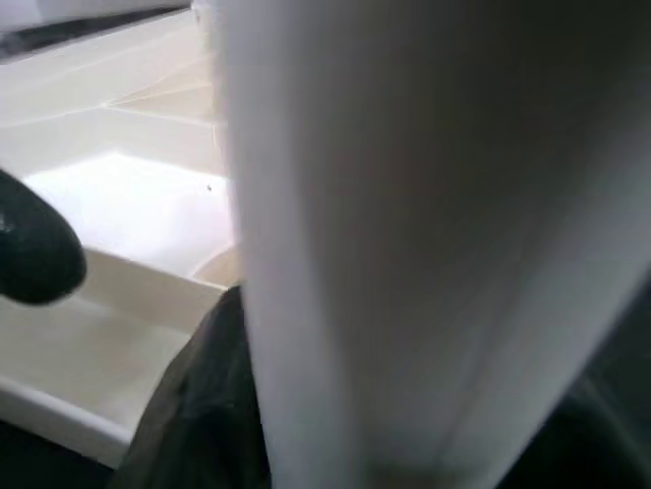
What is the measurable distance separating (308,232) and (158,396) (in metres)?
0.04

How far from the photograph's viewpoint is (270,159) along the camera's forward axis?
5.4 cm

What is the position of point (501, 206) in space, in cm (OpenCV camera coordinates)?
(2.0, -0.4, 4.7)

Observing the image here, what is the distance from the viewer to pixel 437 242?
49 millimetres

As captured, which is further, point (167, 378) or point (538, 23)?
point (167, 378)

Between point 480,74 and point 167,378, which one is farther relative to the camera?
point 167,378

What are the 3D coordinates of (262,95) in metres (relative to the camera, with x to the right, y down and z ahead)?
(-0.007, -0.016, 0.047)

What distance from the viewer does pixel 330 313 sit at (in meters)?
0.06

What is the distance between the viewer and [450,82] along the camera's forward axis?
4.2 centimetres

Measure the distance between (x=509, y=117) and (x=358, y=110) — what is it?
0.052 feet

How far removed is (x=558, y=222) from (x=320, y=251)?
29 mm

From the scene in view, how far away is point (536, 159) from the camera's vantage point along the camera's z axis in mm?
45

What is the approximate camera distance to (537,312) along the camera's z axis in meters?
0.06

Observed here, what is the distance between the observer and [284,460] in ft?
0.20

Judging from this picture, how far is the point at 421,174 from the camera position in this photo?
0.05 meters

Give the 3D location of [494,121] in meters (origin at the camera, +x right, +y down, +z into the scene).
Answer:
(0.018, -0.012, 0.043)

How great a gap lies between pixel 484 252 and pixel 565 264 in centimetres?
1.3

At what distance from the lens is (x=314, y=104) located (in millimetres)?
47
